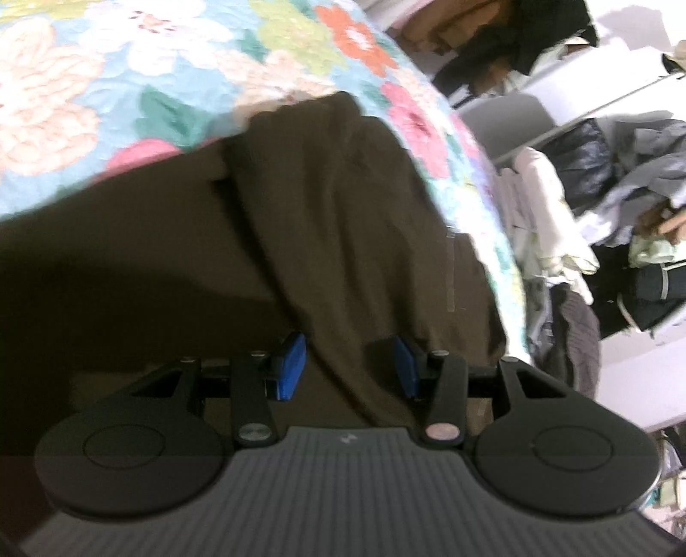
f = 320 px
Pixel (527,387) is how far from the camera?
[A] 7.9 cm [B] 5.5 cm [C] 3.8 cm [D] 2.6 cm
[A]

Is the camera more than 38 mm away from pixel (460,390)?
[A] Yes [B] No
[A]

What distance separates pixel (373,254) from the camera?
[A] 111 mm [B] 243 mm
[B]

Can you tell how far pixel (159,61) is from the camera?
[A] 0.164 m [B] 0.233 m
[A]

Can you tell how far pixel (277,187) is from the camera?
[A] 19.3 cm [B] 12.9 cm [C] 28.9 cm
[A]

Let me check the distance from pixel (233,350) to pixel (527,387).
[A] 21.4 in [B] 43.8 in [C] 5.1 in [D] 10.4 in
[C]

